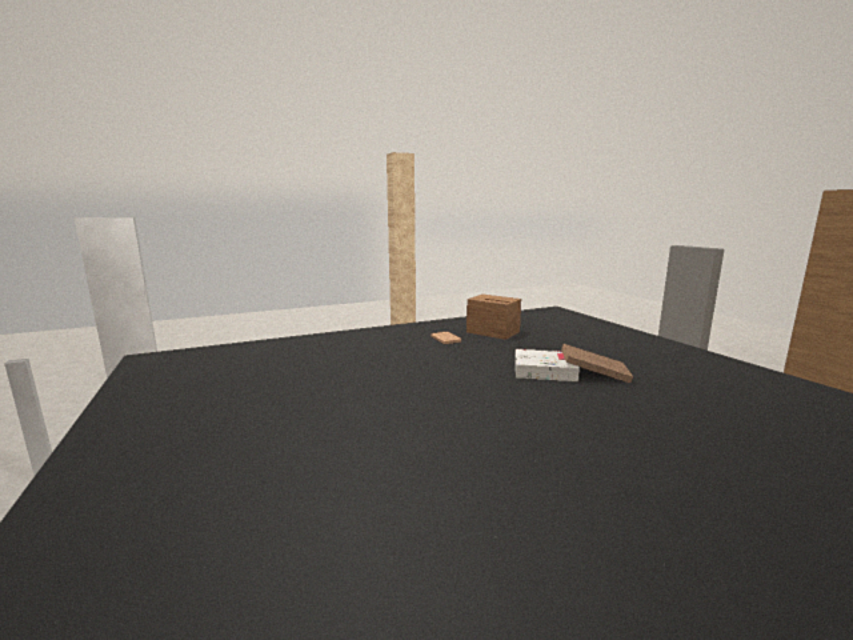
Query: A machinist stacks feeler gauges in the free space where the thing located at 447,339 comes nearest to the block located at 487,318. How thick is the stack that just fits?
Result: ~1.8 inches.
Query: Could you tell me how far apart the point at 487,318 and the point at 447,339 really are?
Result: ~4.1 inches.
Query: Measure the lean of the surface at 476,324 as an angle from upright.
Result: ~0°.
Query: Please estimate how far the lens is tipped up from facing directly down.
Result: ~75°.
